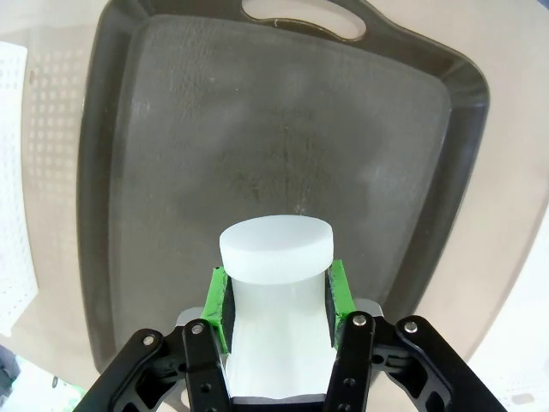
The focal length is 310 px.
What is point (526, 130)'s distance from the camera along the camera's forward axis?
20.3 cm

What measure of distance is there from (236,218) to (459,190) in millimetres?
175

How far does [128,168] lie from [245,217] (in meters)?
0.101

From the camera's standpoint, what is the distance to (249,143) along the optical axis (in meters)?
0.213

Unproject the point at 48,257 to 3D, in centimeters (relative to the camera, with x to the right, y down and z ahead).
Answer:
(-23.4, 4.4, 25.8)

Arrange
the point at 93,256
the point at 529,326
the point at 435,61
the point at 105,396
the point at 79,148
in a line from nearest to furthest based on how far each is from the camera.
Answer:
1. the point at 105,396
2. the point at 435,61
3. the point at 79,148
4. the point at 93,256
5. the point at 529,326

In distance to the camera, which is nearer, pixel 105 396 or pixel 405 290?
pixel 105 396

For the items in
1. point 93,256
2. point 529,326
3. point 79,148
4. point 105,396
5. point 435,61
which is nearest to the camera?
point 105,396

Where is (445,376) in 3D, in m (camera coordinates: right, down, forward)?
(0.049, 0.047, 0.072)

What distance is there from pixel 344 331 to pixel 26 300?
33.3 cm

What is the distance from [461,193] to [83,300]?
0.337m

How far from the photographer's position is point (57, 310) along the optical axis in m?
0.281

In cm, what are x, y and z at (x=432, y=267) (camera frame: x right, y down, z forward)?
(13.3, 4.5, 23.7)

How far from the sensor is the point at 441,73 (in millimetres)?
187

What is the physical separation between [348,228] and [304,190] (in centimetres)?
4.6

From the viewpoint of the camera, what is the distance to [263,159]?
21.7cm

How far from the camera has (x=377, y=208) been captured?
0.227 metres

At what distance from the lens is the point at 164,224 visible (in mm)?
237

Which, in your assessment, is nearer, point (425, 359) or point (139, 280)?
point (425, 359)

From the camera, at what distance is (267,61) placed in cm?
19.3

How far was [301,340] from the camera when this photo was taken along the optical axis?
13.3cm

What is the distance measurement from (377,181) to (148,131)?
17.3cm

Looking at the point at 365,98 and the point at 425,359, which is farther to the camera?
the point at 365,98
